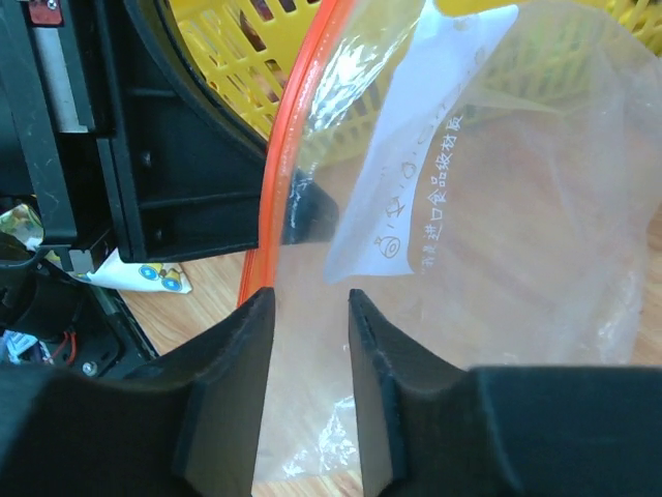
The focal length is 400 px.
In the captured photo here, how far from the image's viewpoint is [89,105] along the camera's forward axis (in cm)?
12.1

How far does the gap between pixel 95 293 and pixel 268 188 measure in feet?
1.280

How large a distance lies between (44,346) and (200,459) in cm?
48.6

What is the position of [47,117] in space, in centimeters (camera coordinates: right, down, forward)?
(-8.4, -3.8, 11.9)

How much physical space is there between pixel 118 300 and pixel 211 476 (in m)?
0.430

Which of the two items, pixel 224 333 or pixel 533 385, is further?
pixel 224 333

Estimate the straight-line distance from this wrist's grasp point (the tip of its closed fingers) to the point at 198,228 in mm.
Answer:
57

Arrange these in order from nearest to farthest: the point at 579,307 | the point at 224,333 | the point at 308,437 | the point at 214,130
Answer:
the point at 224,333 → the point at 214,130 → the point at 579,307 → the point at 308,437

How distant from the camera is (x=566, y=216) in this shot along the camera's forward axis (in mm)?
332

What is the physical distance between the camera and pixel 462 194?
1.211 ft

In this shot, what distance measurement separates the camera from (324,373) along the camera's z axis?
0.344 m

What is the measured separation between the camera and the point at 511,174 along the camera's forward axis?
0.362 meters

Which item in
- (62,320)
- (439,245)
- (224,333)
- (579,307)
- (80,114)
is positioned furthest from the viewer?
(62,320)

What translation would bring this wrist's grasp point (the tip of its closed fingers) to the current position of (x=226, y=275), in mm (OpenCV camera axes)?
(-99, 12, 267)

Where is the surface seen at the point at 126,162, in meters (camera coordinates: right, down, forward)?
(-0.069, -0.029, 0.137)

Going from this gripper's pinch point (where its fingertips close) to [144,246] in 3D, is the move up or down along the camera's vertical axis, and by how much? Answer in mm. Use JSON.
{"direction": "up", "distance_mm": 19}

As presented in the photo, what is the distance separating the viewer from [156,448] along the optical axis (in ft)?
0.179

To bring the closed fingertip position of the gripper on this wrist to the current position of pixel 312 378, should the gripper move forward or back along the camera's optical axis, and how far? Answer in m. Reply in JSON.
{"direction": "forward", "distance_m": 0.196}

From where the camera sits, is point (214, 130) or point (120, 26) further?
point (214, 130)

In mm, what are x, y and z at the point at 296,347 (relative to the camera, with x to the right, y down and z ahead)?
(-28, 91, 360)

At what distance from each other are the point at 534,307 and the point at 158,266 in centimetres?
35.1

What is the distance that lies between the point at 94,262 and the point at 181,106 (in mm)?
62

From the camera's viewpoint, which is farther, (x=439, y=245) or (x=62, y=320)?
(x=62, y=320)

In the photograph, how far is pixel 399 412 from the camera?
0.050 meters

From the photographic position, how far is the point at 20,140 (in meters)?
0.122

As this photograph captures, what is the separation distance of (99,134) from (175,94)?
2.8 centimetres

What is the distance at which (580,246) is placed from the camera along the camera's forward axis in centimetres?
32.0
